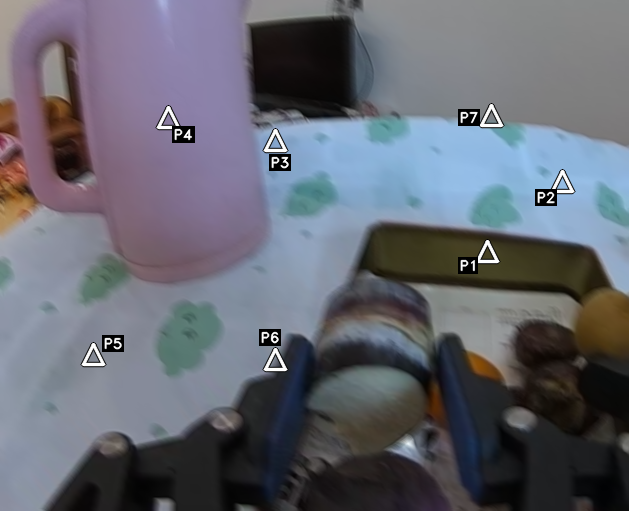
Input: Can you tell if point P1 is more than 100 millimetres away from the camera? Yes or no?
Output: yes
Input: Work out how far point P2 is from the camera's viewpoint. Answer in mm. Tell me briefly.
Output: Roughly 345 millimetres from the viewpoint.
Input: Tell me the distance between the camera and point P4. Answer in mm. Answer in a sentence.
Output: I'd estimate 231 millimetres.
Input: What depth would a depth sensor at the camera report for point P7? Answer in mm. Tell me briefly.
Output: 1337 millimetres or so.
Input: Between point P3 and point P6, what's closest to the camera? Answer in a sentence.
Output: That would be point P6.
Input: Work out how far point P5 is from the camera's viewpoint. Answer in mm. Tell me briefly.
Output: Roughly 219 millimetres from the viewpoint.
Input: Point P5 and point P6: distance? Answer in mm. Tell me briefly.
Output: Estimated: 123 millimetres.
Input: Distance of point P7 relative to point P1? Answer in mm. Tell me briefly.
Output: roughly 1356 millimetres
